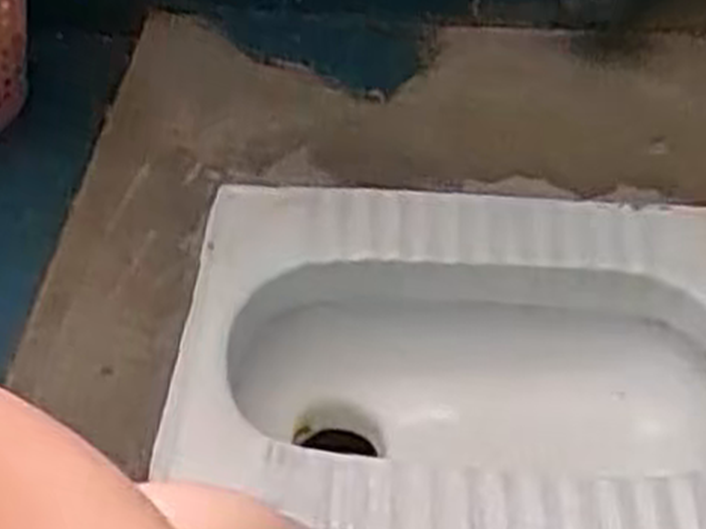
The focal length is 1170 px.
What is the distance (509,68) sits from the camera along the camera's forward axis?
1.232 metres

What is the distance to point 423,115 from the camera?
1.147 meters

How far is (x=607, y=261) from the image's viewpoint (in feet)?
3.372

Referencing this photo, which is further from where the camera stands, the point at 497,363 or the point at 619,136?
the point at 619,136

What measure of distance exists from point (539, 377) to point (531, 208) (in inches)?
5.90

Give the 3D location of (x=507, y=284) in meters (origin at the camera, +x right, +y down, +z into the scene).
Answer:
(0.137, 0.017, 1.032)

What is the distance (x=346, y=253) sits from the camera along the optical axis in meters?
1.028

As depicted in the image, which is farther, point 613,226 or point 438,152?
point 438,152

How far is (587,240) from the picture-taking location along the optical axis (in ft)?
3.372

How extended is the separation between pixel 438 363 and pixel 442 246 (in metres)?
0.102

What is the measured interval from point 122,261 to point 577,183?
1.450 feet

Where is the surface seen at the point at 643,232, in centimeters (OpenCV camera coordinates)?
(26.4, -2.9, 105.2)

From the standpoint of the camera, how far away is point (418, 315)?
1.033 meters

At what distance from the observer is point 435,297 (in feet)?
3.401

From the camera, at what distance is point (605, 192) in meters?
1.121

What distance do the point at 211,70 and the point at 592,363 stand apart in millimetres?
524

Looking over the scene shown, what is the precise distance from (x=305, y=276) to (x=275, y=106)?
0.265 meters

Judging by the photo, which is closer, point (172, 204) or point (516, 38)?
point (172, 204)

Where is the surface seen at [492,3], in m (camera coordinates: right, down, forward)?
(0.166, -0.310, 1.366)

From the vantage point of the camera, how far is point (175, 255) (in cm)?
101.0

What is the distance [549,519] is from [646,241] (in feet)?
1.036
